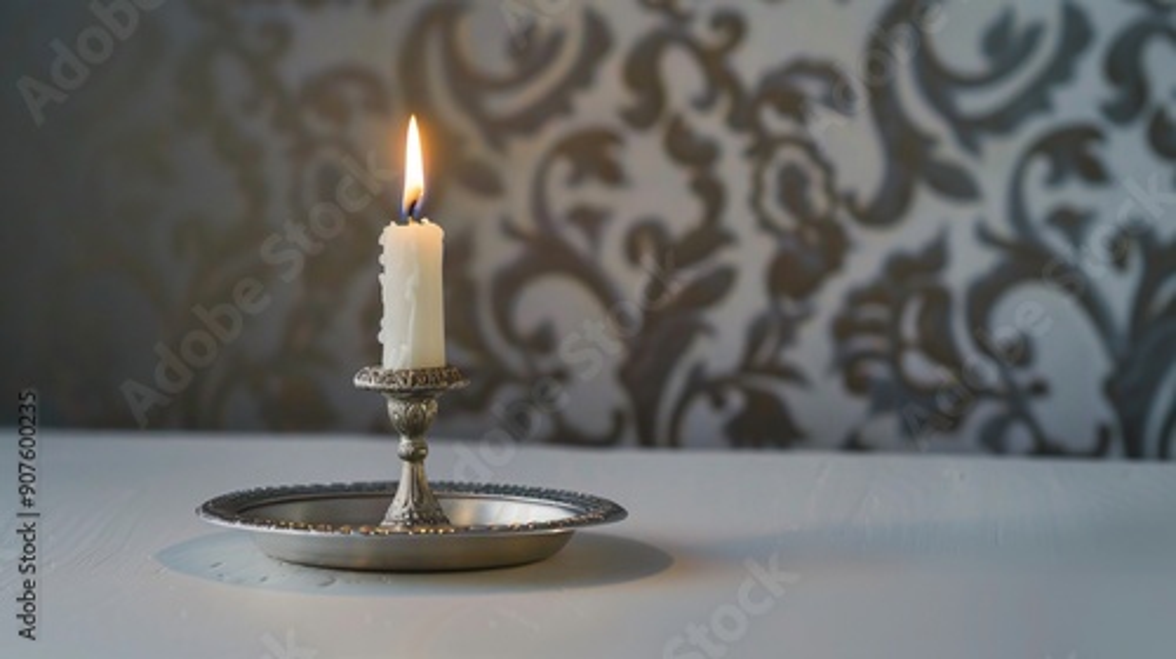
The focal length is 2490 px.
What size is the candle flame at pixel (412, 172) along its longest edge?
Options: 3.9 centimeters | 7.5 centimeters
3.9 centimeters
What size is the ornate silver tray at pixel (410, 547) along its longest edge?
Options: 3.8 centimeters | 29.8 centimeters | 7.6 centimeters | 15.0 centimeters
15.0 centimeters
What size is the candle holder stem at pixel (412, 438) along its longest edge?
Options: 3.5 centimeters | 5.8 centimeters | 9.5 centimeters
5.8 centimeters
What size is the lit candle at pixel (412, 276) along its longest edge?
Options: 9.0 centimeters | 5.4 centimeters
9.0 centimeters
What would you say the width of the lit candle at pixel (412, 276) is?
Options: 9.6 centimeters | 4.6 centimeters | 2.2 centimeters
2.2 centimeters
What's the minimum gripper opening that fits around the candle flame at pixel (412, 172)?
0.7 centimeters.
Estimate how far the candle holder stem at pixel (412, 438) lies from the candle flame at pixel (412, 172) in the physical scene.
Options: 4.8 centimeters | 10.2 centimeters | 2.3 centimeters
10.2 centimeters
